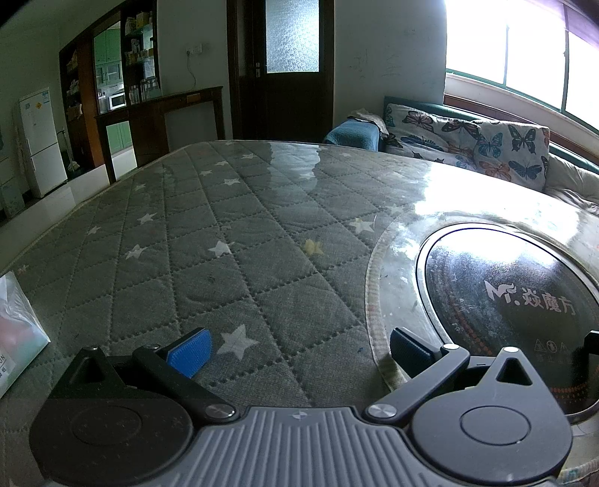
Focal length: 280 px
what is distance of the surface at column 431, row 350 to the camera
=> That's 4.1 in.
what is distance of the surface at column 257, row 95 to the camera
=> That's 83.5 in.
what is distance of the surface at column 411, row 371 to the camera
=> That's 4.5 in.
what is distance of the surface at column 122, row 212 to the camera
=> That's 12.4 in.
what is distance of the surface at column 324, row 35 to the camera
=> That's 58.2 in.
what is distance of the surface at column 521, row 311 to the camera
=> That's 7.0 in.
